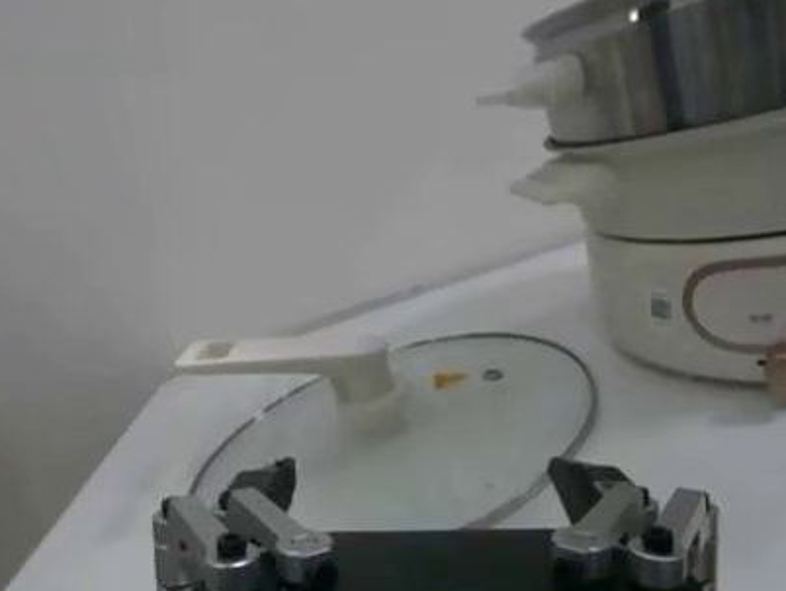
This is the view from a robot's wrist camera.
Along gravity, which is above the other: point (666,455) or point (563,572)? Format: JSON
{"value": "point (563,572)"}

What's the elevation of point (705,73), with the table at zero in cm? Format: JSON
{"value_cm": 17.0}

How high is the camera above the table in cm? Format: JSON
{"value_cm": 20.2}

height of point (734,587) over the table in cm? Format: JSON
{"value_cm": 0.0}

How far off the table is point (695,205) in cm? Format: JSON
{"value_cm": 10.9}

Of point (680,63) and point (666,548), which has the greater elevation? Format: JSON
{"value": "point (680,63)"}

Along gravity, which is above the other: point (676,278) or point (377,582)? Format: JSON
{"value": "point (377,582)"}

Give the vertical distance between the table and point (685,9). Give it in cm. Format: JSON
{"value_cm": 20.0}

